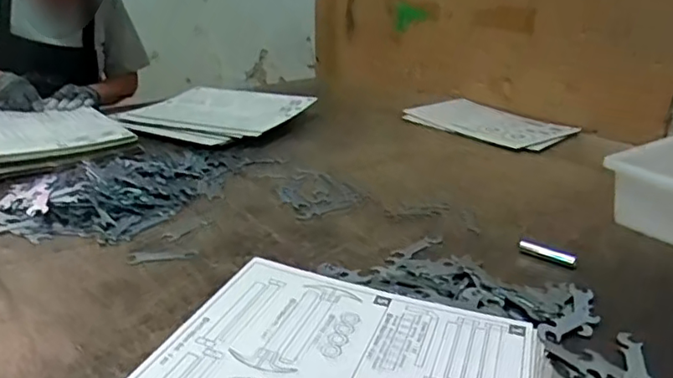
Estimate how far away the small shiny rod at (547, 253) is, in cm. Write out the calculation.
Opposite edges: (517, 244), (577, 262)
Real size ~ 8.5 cm
Apparent size = sqrt((577 - 517)**2 + (262 - 244)**2) = 63 px
Focal length ~ 570 px
Depth = focal length * real size / apparent size = 570 * 8.5 / 63 = 76.9 cm
